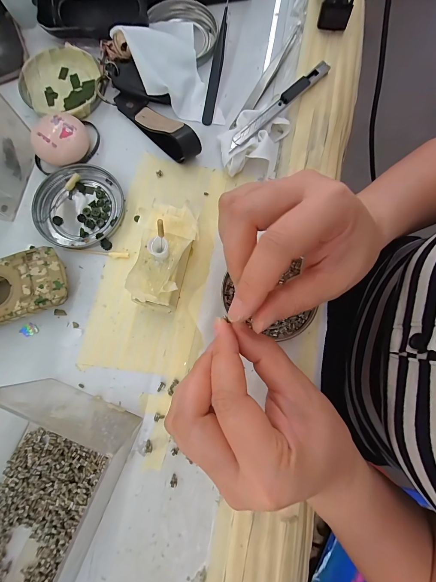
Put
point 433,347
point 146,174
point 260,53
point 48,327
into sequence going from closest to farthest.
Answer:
1. point 433,347
2. point 48,327
3. point 146,174
4. point 260,53

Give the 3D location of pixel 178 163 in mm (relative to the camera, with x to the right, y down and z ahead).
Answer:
(-38, -122, 251)

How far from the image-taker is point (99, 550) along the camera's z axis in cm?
19.5

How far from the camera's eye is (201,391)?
13.2 centimetres

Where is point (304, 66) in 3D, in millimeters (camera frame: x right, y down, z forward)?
(90, -235, 275)

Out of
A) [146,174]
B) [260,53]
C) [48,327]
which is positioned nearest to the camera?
[48,327]

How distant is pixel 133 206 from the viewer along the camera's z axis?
0.801 feet

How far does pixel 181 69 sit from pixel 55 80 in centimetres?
13.1

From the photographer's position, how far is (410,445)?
181 millimetres

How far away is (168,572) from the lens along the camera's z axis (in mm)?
193

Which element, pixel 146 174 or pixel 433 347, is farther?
pixel 146 174

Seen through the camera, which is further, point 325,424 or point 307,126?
point 307,126

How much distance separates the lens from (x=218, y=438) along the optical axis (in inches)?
4.88

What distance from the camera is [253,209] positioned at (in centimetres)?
13.2

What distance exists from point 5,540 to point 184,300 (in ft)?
0.714

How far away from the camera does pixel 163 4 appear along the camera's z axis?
27.3 centimetres

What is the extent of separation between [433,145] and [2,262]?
415 millimetres

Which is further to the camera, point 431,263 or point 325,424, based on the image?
point 431,263

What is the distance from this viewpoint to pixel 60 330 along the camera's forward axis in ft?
0.736

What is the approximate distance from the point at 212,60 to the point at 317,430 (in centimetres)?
34.2

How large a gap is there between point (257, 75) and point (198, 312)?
9.98 inches

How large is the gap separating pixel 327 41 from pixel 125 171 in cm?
24.9

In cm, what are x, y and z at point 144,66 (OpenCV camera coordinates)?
(-6.8, -20.6, 24.2)
